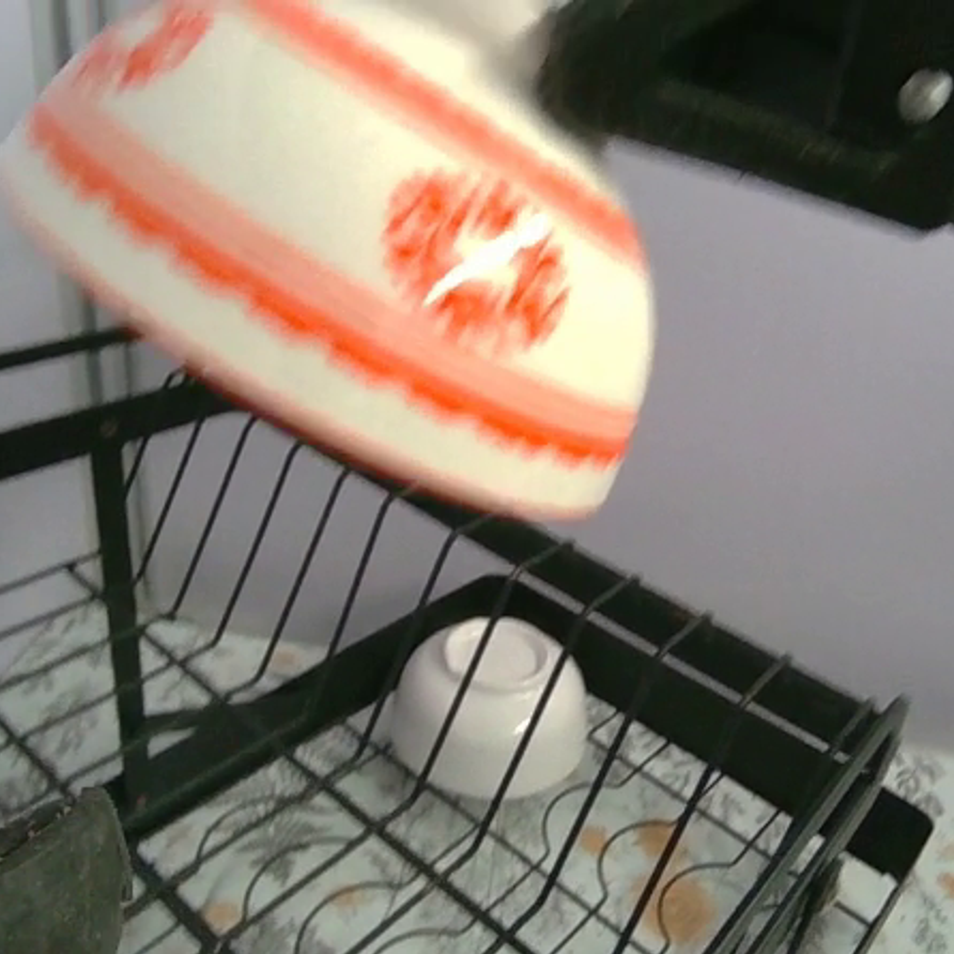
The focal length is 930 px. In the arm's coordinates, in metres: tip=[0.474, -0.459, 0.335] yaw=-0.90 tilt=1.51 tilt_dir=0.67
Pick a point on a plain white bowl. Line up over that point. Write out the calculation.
Plain white bowl: at (486, 706)
Going straight down, the gripper lands: below the image
Error right in the image ≈ -0.001 m
Error up in the image ≈ 0.297 m
Image right, in the arm's axes = (cos(yaw), sin(yaw)) = (cos(-0.90), sin(-0.90)) = (0.622, -0.783)
Image up, in the arm's axes = (-sin(yaw), cos(yaw)) = (0.783, 0.622)
Move = error right × image right + error up × image up = -0.001 × (0.622, -0.783) + 0.297 × (0.783, 0.622) = (0.232, 0.186) m
Target = tip + move = (0.474, -0.459) + (0.232, 0.186) = (0.706, -0.273) m
Distance to move = √(0.232² + 0.186²) = 0.297 m
Lined up already (within 0.02 m)? 0.297 ≥ 0.02, so no
